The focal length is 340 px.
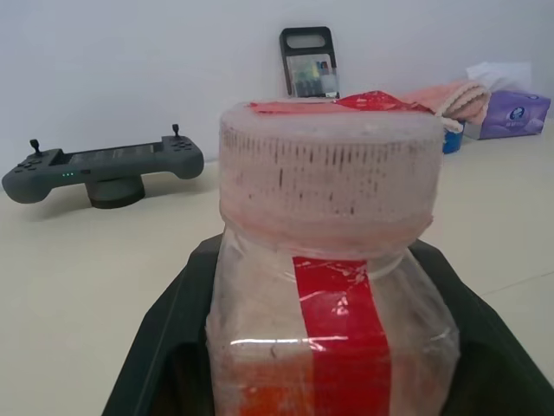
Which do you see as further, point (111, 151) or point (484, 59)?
point (484, 59)

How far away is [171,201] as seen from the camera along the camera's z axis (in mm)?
420

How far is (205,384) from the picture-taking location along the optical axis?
0.06 metres

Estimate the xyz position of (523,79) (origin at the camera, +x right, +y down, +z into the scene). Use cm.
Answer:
(43.8, -23.1, 60.0)

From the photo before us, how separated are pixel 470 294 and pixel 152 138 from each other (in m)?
0.51

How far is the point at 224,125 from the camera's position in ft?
0.21

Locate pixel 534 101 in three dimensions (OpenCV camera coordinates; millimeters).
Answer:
(438, -182, 574)

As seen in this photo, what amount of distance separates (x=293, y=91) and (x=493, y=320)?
0.50 meters

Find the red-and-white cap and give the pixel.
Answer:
(328,165)

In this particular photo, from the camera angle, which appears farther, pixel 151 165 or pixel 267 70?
pixel 267 70

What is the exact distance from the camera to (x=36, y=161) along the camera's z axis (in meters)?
0.39

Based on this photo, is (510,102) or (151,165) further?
(510,102)

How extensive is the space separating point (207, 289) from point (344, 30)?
0.58 metres

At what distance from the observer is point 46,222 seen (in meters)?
0.38

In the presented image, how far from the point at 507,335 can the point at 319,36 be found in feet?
1.80

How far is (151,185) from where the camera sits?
46.6cm

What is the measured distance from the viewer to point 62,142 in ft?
1.54

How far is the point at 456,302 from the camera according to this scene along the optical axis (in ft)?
0.22
